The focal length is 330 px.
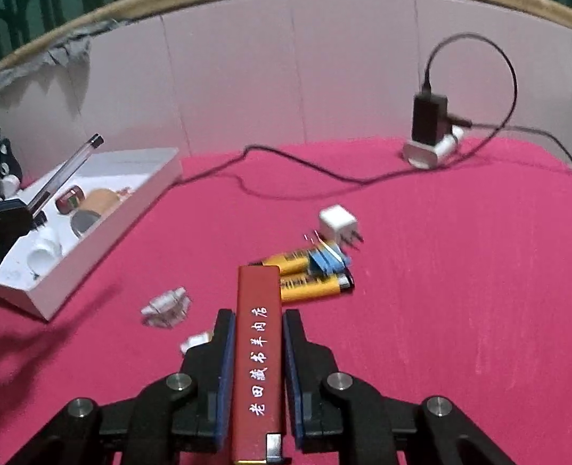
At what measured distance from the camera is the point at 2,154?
17.57 inches

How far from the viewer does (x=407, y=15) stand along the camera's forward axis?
0.396m

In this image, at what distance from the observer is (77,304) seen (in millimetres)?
263

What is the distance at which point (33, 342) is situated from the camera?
222mm

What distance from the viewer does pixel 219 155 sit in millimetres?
521

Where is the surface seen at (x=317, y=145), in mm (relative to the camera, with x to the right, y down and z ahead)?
(51, -138, 510)

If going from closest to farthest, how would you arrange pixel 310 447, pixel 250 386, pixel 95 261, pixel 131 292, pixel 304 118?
pixel 310 447 < pixel 250 386 < pixel 131 292 < pixel 95 261 < pixel 304 118

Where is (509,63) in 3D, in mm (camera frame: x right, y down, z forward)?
(306, -223, 320)

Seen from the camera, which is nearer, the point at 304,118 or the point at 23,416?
the point at 23,416

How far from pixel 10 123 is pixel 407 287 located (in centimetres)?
75.1

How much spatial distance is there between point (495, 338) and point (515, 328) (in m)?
0.023

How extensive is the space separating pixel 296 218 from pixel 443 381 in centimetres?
22.2

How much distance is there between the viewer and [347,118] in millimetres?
495

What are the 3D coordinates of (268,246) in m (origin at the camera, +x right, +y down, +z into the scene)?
(-0.017, 0.014, 0.312)

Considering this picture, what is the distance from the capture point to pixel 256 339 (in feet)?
0.349

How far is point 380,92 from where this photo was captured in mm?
470

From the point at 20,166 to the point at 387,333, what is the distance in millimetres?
746

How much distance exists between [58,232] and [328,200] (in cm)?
35.5

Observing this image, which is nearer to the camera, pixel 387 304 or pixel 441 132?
pixel 387 304

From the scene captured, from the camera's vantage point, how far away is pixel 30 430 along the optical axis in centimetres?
15.2

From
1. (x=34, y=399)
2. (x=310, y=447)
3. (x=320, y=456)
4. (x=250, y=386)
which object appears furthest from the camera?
(x=34, y=399)

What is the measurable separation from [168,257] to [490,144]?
524 mm

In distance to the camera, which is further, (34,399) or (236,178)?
(236,178)
